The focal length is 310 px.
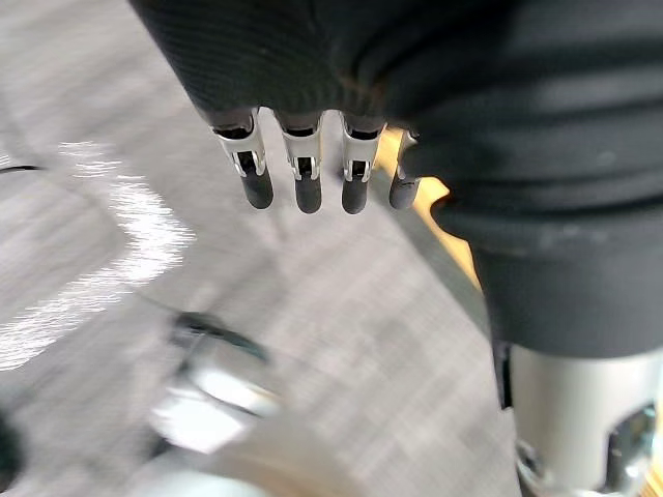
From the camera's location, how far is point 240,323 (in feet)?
1.746

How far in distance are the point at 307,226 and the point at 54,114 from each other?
1.426 ft

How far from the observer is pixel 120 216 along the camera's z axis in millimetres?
504

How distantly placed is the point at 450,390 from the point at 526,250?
65.3cm

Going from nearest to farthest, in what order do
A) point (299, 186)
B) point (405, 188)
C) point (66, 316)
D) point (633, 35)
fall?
point (633, 35) < point (405, 188) < point (299, 186) < point (66, 316)

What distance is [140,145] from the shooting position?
1.701ft

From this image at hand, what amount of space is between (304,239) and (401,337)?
0.858 ft

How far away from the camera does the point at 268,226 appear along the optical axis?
0.555m

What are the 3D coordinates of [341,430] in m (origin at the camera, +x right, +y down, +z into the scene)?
(0.000, 0.307, 0.562)

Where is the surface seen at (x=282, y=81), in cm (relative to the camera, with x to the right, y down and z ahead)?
(-1.5, -4.5, 8.0)

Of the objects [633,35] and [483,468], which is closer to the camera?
[633,35]

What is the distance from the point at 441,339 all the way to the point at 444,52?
632 mm

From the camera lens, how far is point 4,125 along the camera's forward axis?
0.476m

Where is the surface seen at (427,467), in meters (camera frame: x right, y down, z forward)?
(0.163, 0.397, 0.598)

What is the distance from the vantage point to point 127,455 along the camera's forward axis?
0.479 metres

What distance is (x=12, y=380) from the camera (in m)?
0.452

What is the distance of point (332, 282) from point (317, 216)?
0.404ft

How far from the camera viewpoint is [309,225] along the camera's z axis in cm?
57.3

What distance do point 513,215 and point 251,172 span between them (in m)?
0.132

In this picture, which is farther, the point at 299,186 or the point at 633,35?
the point at 299,186

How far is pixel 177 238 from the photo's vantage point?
520 mm

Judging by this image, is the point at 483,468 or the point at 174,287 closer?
the point at 174,287

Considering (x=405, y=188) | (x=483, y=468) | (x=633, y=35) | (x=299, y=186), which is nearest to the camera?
(x=633, y=35)
